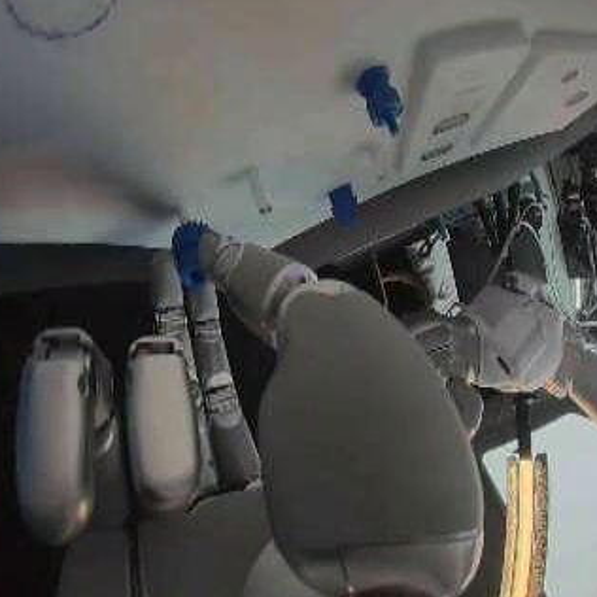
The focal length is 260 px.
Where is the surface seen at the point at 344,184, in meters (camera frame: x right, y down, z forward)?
(0.037, -0.072, 0.194)

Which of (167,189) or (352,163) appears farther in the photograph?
(352,163)

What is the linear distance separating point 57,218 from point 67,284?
0.08 meters

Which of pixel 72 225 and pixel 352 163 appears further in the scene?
pixel 352 163

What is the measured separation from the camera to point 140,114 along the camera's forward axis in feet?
0.21

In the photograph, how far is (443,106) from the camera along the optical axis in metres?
0.11

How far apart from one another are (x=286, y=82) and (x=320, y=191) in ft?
0.37

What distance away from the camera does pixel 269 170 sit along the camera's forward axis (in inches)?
5.32

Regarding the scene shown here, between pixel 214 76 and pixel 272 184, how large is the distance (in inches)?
3.35

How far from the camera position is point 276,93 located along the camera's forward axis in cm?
8.5

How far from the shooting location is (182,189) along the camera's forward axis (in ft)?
0.37

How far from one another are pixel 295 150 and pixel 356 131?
0.113ft

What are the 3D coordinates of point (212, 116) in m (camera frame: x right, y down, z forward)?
(-0.029, -0.053, 0.081)

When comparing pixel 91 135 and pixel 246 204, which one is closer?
pixel 91 135

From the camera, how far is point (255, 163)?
12.2 cm

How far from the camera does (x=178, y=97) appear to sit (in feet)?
0.22

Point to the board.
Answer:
[199,57]

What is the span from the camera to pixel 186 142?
0.09 metres
